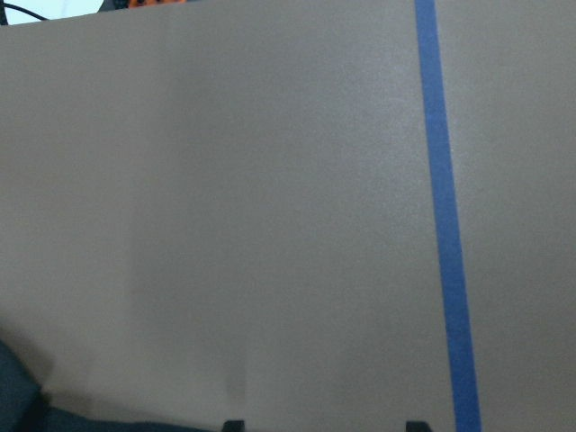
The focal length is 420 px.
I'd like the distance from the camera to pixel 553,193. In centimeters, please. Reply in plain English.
Around 18.8 centimeters.

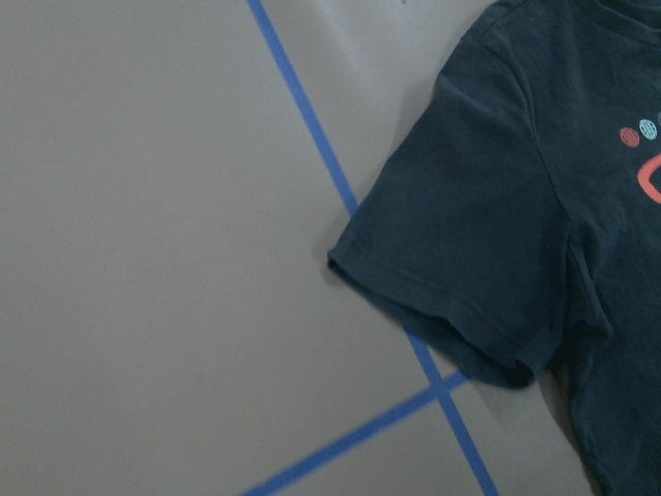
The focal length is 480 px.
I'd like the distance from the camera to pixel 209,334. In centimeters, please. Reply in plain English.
Around 32.1 centimeters.

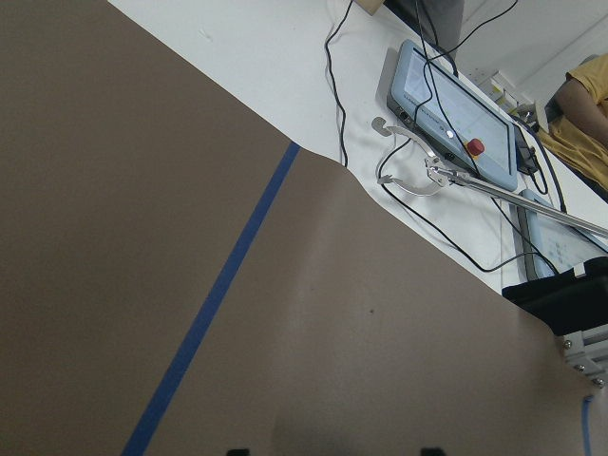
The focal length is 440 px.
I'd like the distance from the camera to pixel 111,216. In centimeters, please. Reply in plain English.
Around 28.2 centimeters.

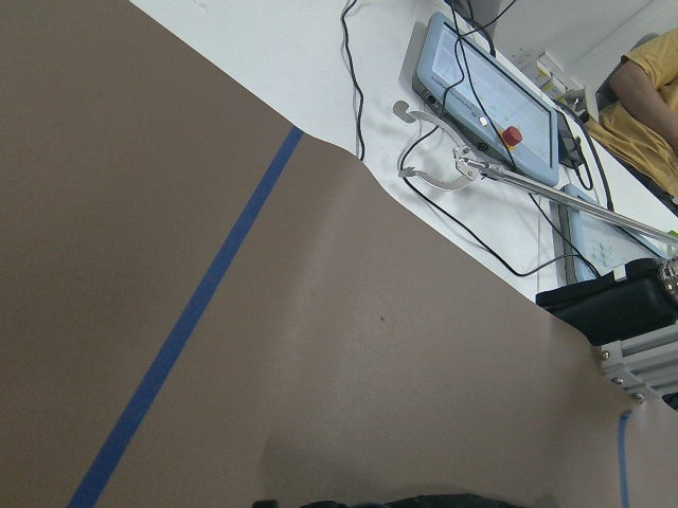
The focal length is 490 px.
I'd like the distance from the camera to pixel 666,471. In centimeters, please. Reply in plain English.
Around 47.5 centimeters.

